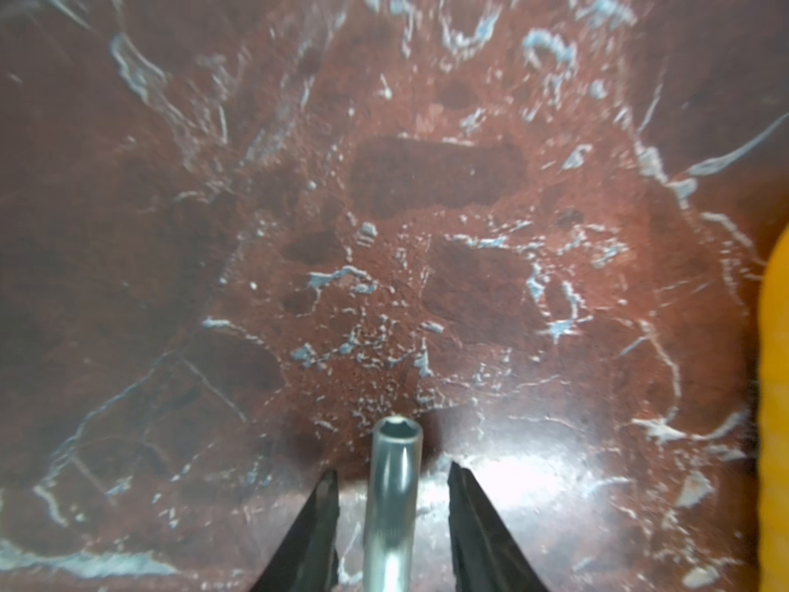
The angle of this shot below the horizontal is 83 degrees.
